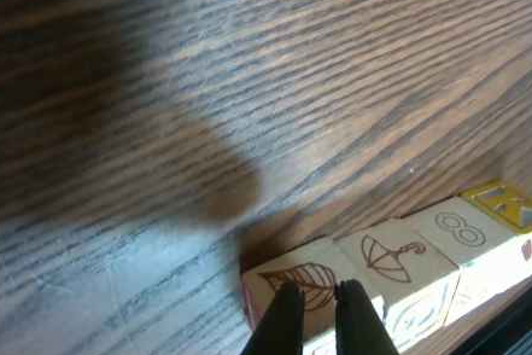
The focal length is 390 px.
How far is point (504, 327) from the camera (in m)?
0.267
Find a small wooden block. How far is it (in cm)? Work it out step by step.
Pixel: (405, 268)
Edges: (379, 225), (438, 327)
Apparent span = √((438 - 379)² + (327 - 225)²) = 118 px
Real span ≈ 3.9 cm
Distance from the camera = focal length · real span / apparent span = 390 · 3.9 / 118 = 12.9 cm
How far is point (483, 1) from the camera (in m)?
0.113
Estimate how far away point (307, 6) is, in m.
0.086
